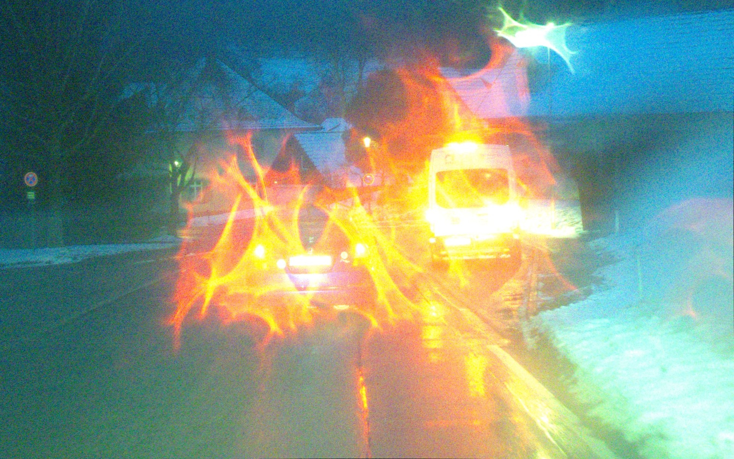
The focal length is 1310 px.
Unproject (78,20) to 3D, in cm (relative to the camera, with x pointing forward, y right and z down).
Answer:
(3717, -812, -575)

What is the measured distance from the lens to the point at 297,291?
16289 mm

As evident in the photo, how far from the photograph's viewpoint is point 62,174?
130ft

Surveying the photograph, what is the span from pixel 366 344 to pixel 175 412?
21.3ft

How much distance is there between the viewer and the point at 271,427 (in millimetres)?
9212

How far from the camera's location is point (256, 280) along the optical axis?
1632 centimetres

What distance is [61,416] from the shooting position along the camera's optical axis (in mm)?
10377

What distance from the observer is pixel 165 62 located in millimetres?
45638

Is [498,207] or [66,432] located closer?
[66,432]

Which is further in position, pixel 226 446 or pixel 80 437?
pixel 80 437

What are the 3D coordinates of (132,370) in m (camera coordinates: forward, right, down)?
(12.92, -2.29, 1.42)

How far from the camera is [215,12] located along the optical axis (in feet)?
148

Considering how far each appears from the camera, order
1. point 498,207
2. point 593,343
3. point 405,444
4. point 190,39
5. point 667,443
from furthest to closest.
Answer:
1. point 190,39
2. point 498,207
3. point 593,343
4. point 405,444
5. point 667,443

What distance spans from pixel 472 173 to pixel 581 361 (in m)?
17.3

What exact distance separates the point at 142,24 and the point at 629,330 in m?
32.2

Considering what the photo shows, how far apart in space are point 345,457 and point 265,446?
65cm

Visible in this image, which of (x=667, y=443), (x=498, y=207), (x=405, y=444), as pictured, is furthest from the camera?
(x=498, y=207)

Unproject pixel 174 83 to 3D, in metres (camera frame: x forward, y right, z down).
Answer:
(43.79, -6.37, -4.69)

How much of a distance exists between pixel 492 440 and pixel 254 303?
821 centimetres

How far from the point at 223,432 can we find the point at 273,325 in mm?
7245

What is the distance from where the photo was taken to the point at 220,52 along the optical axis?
43551 mm

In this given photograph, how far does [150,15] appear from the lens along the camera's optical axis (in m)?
39.9

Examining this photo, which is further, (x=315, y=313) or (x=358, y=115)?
(x=358, y=115)
